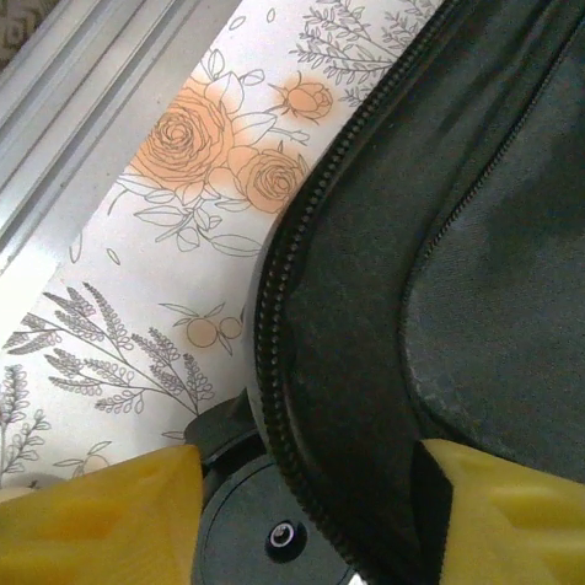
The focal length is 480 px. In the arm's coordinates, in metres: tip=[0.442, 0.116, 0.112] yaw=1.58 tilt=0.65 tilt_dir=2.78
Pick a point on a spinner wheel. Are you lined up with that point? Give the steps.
Spinner wheel: at (273, 536)
Where the gripper would land if lowered vertically: (267, 433)
Gap right in the picture ≈ 0.002 m
Gap up in the picture ≈ -0.029 m
Picture right, in the arm's axes = (cos(yaw), sin(yaw)) = (cos(1.58), sin(1.58)) = (-0.009, 1.000)
Picture up, in the arm's axes = (-sin(yaw), cos(yaw)) = (-1.000, -0.009)
Move = gap right · picture right + gap up · picture up = 0.002 · (-0.009, 1.000) + (-0.029) · (-1.000, -0.009) = (0.029, 0.002) m
Goal = tip + move = (0.442, 0.116) + (0.029, 0.002) = (0.471, 0.118) m
Length of the move = √(0.029² + 0.002²) = 0.029 m
Lined up (within 0.02 m)? 0.029 ≥ 0.02, so no
